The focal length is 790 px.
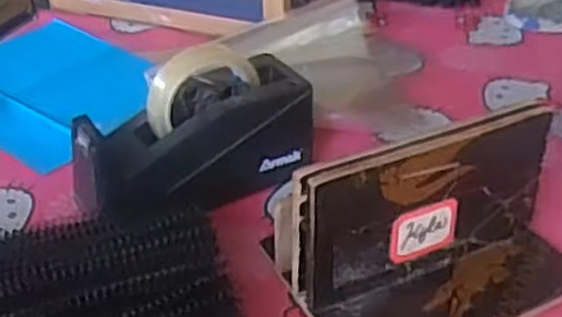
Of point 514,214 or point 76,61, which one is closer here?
point 514,214

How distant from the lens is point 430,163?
0.552 m

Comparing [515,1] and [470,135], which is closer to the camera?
[470,135]

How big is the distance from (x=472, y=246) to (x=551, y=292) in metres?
0.065

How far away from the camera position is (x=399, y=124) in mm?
782

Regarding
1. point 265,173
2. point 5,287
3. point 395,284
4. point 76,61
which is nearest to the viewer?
point 5,287

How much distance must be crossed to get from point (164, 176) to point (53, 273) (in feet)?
0.420

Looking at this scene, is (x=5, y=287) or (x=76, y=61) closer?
(x=5, y=287)

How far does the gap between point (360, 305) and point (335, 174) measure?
4.48 inches

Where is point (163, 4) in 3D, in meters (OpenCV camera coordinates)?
(-0.150, -0.197, 1.000)

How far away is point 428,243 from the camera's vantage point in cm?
59.0

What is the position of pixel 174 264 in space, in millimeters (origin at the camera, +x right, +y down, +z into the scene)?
(-76, 76, 570)

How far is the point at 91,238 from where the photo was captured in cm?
59.9

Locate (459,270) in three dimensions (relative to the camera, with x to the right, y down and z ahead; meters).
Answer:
(0.133, 0.084, 0.609)

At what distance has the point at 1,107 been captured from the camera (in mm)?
831

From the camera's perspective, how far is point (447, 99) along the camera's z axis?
2.721 ft

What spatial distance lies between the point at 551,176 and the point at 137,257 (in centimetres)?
37.6

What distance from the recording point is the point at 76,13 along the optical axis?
1.034m

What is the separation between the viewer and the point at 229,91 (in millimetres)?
681

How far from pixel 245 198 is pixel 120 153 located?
111 mm

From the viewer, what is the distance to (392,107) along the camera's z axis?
80.8cm

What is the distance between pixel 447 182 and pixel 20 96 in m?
0.496

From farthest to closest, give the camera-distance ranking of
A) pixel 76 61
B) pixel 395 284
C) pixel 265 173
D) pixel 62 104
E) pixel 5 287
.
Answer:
pixel 76 61
pixel 62 104
pixel 265 173
pixel 395 284
pixel 5 287
